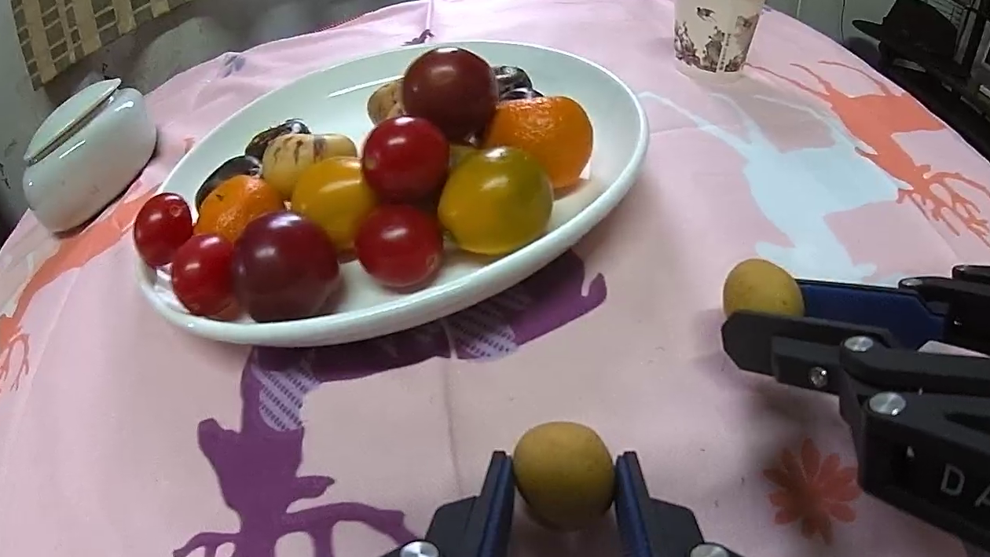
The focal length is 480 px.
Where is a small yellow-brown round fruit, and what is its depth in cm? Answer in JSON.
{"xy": [562, 485], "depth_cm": 11.0}
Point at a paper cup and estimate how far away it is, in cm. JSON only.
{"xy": [720, 28], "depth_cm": 26.5}
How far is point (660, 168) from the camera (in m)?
0.229
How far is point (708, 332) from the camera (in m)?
0.167
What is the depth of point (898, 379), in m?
0.079
